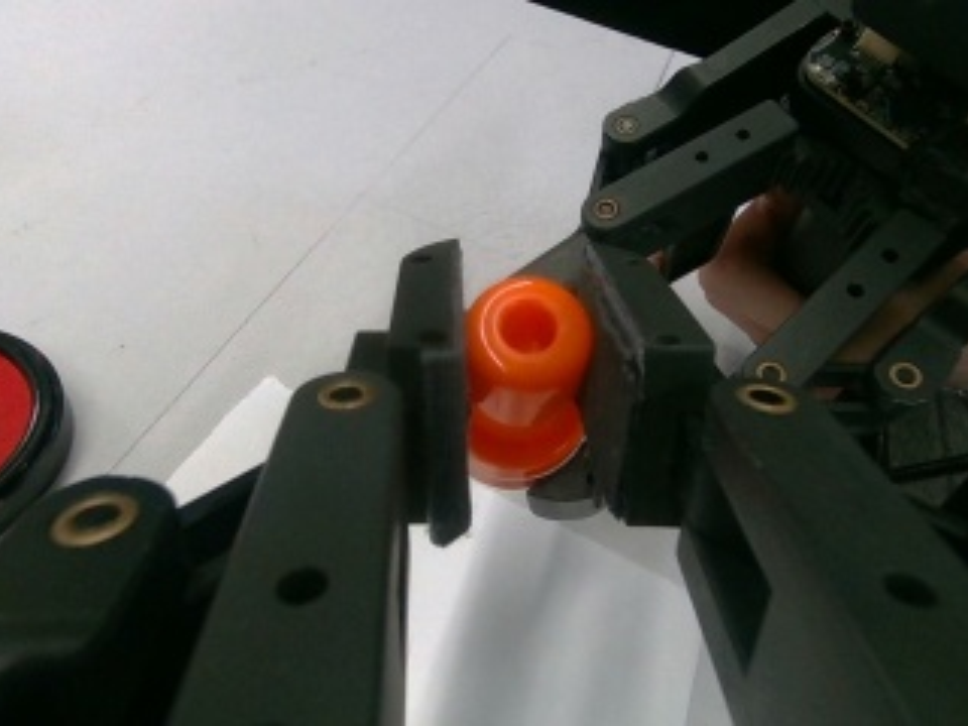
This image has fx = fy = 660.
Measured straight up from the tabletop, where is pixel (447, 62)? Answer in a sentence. It's 0.0 centimetres up.
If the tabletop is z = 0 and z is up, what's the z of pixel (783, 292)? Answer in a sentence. Its height is 6.3 centimetres.
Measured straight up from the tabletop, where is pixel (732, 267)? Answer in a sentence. Its height is 6.2 centimetres.
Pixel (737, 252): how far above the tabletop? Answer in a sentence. It's 6.5 centimetres up.
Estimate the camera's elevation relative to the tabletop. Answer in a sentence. It's 17.1 centimetres up.
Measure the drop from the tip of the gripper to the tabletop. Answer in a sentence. The tips are 9.2 centimetres up.
